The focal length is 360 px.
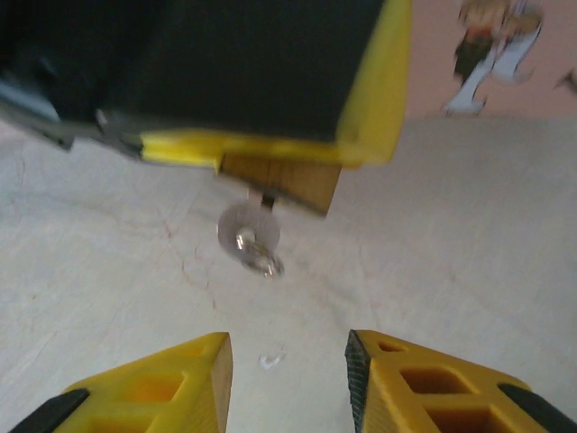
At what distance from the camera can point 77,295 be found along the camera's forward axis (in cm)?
19.1

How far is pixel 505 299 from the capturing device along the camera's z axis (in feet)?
0.51

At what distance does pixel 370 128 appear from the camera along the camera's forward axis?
0.07 metres

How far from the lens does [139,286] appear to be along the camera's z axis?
0.615 ft

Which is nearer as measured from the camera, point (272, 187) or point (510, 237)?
point (272, 187)

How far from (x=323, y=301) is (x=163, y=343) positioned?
80 millimetres

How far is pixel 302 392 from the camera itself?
0.496 feet

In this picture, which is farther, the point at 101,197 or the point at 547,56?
the point at 101,197

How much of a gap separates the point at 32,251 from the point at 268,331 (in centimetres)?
15.3

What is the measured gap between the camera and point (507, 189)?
0.589 ft

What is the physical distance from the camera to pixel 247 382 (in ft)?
0.51

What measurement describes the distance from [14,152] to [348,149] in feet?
0.92

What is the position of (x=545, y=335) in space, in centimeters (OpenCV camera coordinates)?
(10.9, 4.9, 14.7)

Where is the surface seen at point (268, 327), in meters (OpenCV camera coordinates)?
(-0.008, 0.052, 0.167)

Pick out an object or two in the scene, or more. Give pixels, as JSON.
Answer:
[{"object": "padlock", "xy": [248, 229]}]

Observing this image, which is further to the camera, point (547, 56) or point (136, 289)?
point (136, 289)

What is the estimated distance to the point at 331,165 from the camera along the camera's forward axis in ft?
0.29

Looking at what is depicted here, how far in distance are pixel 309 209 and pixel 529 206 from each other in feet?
0.47
